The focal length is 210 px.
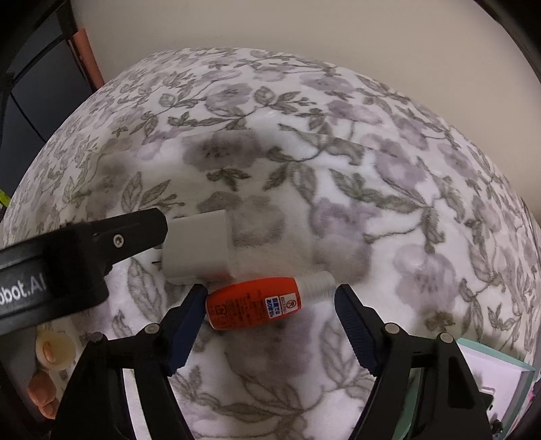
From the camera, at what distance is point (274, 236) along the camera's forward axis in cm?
14.1

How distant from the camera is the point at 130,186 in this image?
6.48 inches

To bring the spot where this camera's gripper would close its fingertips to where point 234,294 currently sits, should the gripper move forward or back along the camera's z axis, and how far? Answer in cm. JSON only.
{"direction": "back", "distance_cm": 2.5}

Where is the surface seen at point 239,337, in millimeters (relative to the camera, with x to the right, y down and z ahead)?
(-19, 65, 116)

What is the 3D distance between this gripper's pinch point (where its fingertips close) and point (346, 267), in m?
0.052

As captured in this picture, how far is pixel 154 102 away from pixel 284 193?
257mm

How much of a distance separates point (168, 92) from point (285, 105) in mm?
188

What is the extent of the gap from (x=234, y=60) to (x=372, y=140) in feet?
0.946

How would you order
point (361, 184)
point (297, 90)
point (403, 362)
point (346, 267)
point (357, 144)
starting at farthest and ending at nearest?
point (297, 90) → point (357, 144) → point (361, 184) → point (346, 267) → point (403, 362)

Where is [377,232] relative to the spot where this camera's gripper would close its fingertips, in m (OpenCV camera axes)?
(0.078, -0.036, 0.010)

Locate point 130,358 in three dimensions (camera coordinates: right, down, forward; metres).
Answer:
(-0.053, 0.048, 0.055)

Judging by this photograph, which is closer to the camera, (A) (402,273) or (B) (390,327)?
(B) (390,327)

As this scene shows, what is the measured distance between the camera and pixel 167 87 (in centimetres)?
24.6

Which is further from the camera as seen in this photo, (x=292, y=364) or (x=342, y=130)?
(x=342, y=130)

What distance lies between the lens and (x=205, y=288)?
0.353ft

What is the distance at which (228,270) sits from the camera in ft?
0.363

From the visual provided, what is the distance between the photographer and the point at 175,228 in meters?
0.119

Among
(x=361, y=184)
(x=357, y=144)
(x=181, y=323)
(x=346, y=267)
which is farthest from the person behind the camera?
(x=357, y=144)

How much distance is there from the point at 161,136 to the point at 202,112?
0.179 feet

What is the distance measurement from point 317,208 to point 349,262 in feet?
0.150

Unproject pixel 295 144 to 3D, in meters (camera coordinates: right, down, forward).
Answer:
(0.023, -0.076, 0.166)

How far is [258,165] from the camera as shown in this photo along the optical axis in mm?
165

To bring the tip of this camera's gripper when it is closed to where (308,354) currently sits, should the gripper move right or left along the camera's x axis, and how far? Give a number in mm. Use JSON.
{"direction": "right", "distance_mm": 23}

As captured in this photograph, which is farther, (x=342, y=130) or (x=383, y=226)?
(x=342, y=130)

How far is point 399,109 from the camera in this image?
0.666 feet

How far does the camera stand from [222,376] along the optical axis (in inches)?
4.18

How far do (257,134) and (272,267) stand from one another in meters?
0.117
